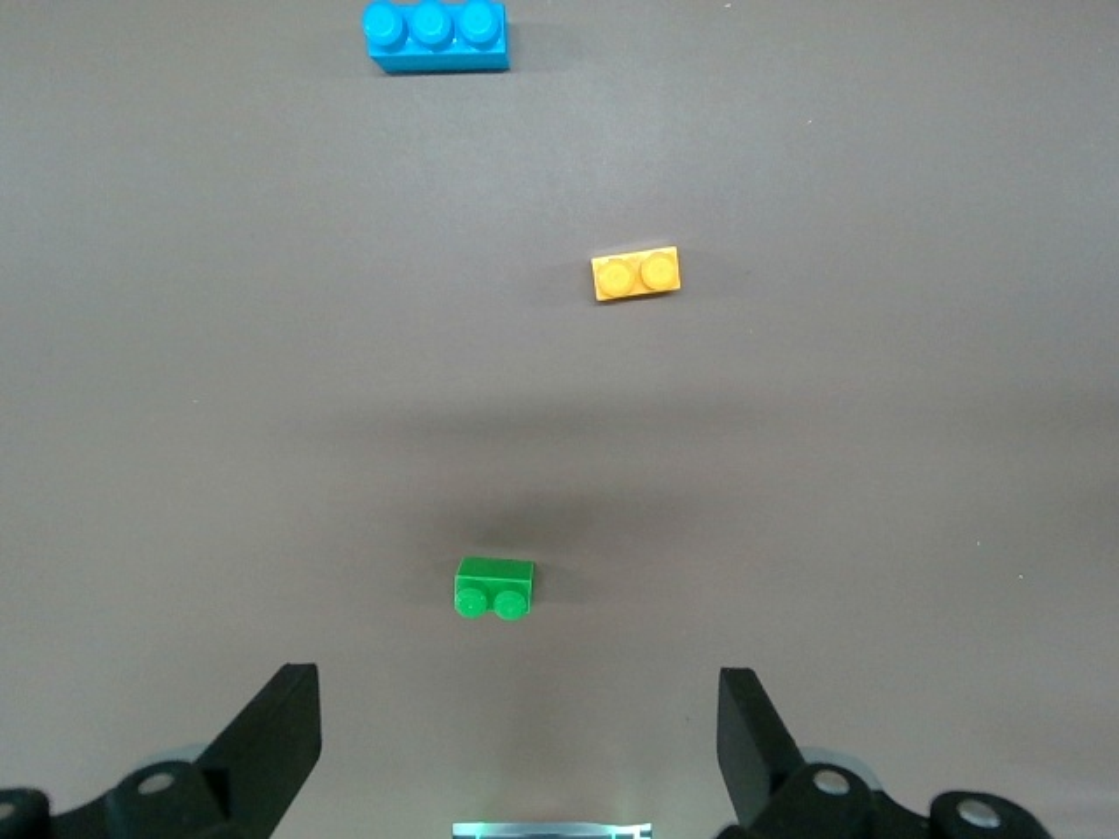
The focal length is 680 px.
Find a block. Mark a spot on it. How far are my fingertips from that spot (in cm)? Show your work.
Where the fingertips would meet: at (522, 683), depth ≈ 16.4 cm
Block: at (432, 35), depth ≈ 44.8 cm
Forward = object depth − fingertip depth = 44.8 − 16.4 = 28.4 cm
Right of the fingertips ≈ -7.8 cm
Down from the fingertips ≈ -32.3 cm
Total distance = √(forward² + right² + down²) = √(28.4² + (-7.8)² + (-32.3)²) = 43.7 cm
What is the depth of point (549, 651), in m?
0.614
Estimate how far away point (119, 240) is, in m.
0.524
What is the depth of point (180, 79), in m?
0.495
